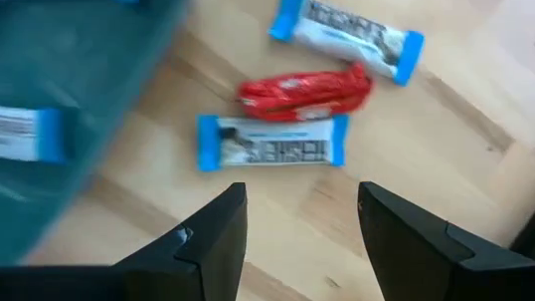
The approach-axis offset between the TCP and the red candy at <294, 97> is 91 mm.
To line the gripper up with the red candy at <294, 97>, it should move 3 mm left and 15 mm up.
